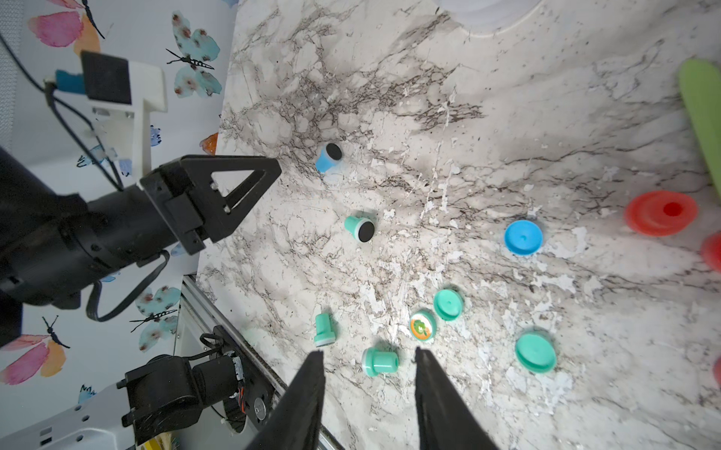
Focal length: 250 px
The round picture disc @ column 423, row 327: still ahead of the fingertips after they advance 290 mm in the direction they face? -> No.
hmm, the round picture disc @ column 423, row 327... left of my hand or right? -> right
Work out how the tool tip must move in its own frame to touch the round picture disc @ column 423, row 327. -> 58 mm to the right, then 106 mm down, then 116 mm forward.
